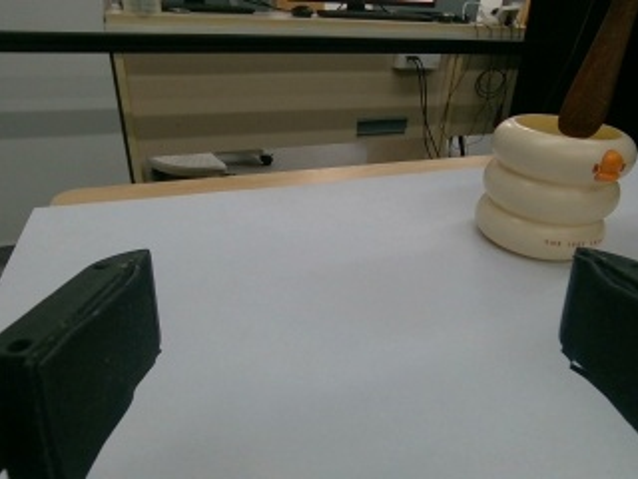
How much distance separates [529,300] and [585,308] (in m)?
0.242

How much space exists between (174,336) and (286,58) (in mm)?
1318

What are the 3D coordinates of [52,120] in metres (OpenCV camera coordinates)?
(-0.762, -0.339, 1.217)

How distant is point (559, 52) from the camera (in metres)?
1.297

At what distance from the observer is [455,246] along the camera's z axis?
0.368m

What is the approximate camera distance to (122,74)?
1.254 metres

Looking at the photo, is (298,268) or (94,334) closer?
(94,334)

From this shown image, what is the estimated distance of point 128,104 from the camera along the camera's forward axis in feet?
4.273

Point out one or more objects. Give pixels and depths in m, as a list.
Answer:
- cup (555,188): 0.325 m
- handle (599,66): 0.336 m

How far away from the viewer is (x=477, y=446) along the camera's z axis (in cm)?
20.1

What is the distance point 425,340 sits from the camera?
26.3 cm

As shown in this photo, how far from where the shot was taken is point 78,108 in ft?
4.037

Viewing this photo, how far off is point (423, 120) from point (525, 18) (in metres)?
0.477

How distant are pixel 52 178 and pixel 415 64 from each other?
4.127 feet

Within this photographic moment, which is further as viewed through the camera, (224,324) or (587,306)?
(224,324)

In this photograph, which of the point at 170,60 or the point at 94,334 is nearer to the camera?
the point at 94,334

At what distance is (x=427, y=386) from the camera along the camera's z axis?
0.231 m

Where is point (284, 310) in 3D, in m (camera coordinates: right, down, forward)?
(-0.023, 0.046, 0.281)
